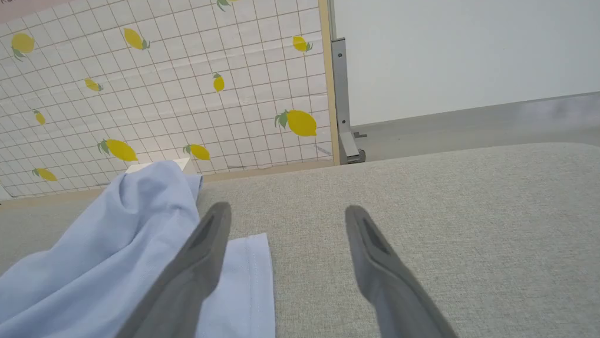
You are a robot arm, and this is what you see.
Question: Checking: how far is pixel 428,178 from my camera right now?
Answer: 33.0 centimeters

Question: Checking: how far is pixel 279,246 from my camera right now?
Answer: 26.8 centimeters

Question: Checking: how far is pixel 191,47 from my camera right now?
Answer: 73.6 centimeters

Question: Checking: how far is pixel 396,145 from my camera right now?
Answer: 105.2 centimeters

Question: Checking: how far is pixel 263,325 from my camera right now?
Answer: 20.4 centimeters

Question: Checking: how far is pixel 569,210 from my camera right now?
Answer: 26.9 centimeters

